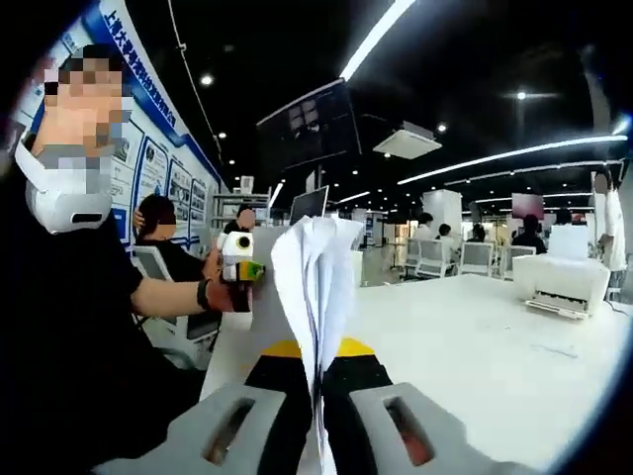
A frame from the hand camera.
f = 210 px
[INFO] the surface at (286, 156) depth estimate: 952 millimeters
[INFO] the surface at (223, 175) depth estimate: 5217 millimeters
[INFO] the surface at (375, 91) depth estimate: 2207 millimeters
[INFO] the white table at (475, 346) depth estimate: 270 millimeters
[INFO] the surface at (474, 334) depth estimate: 315 millimeters
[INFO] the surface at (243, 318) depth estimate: 435 millimeters
